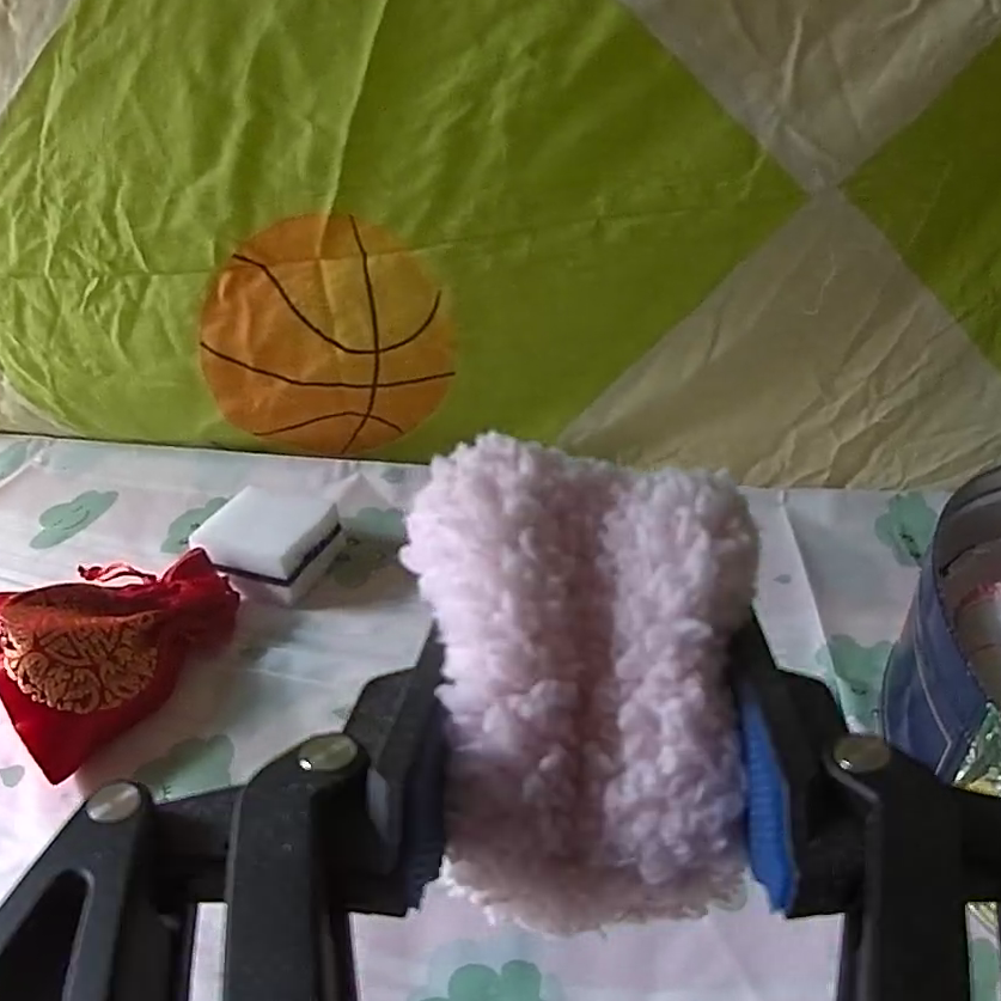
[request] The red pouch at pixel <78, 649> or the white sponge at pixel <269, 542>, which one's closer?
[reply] The red pouch.
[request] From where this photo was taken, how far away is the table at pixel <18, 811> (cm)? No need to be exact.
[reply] Around 17 centimeters.
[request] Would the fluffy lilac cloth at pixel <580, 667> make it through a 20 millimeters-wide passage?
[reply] No.
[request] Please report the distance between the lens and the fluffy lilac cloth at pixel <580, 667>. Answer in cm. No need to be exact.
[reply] Around 9 centimeters.
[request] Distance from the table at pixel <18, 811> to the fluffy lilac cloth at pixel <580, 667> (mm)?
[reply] Around 239 millimeters.
